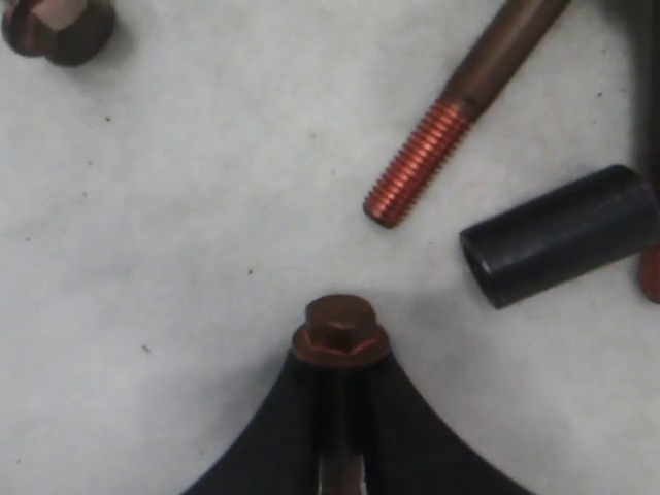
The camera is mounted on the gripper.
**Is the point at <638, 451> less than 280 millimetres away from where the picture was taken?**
Yes.

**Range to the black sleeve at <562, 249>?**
9.4 centimetres.

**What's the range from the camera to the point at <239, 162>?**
9.8 centimetres.

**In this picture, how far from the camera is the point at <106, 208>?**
10.0 centimetres.

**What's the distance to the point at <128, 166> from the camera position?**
9.8 centimetres.

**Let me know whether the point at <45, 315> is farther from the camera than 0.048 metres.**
Yes.

